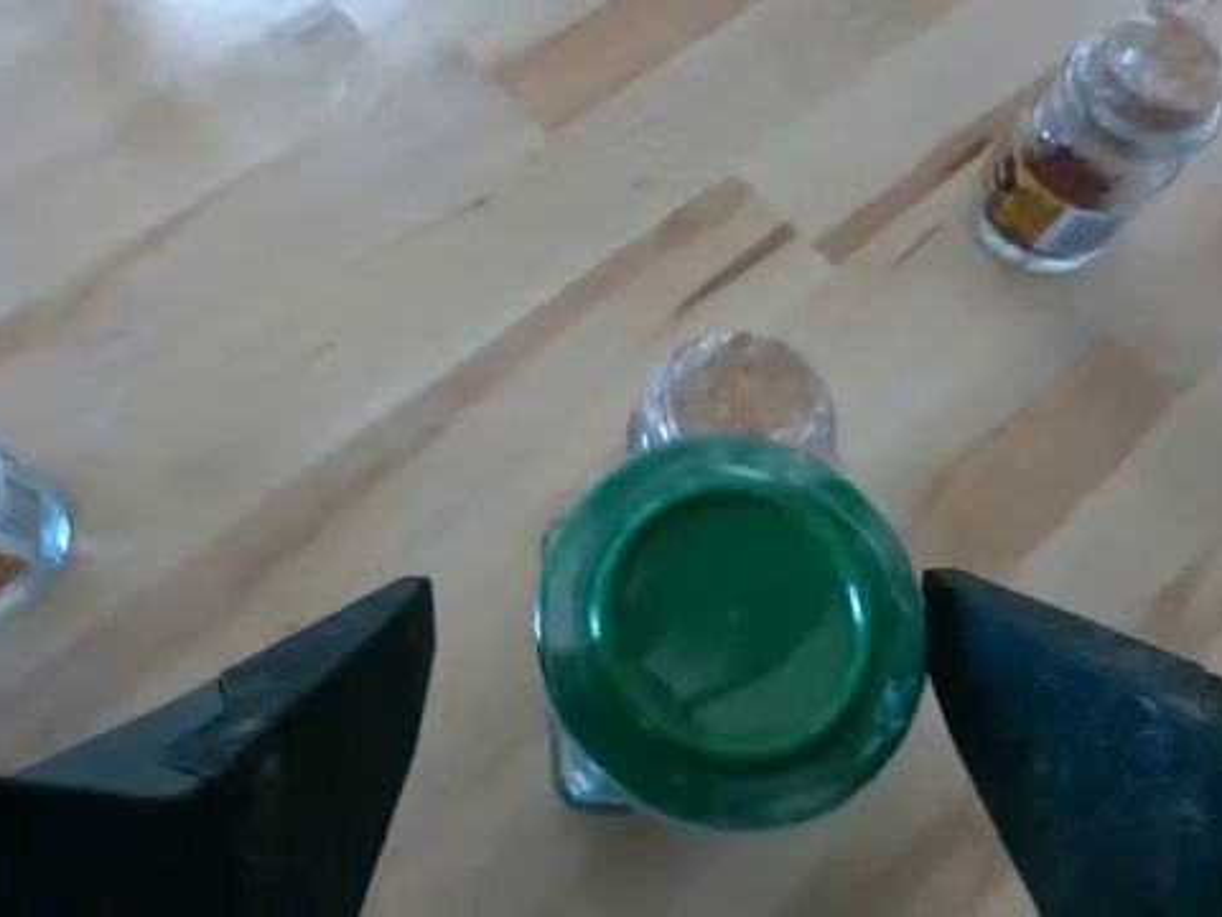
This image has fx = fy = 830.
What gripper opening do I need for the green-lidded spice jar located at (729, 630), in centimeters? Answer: Around 4.4cm across.
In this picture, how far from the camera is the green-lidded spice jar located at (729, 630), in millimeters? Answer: 93mm, roughly.
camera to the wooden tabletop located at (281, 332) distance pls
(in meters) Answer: Close to 0.222m.
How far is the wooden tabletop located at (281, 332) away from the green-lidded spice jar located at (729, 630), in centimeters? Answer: Roughly 17.1cm.
